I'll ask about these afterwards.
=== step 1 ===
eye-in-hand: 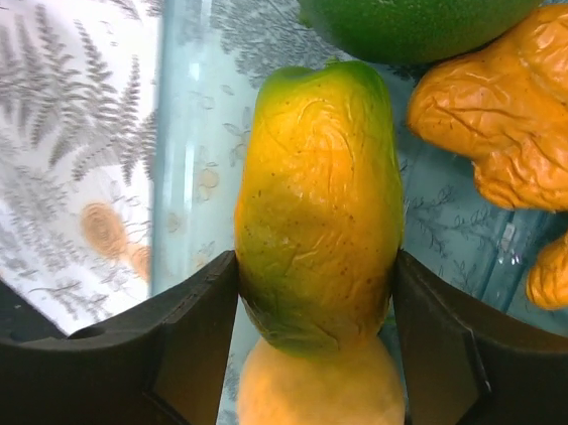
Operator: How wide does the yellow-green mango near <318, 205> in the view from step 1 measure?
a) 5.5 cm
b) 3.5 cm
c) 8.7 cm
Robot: a) 5.5 cm
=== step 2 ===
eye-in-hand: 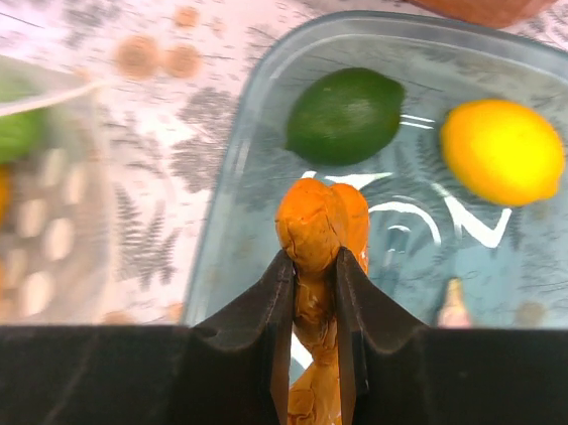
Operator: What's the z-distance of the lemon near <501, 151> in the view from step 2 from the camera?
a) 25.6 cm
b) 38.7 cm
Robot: a) 25.6 cm
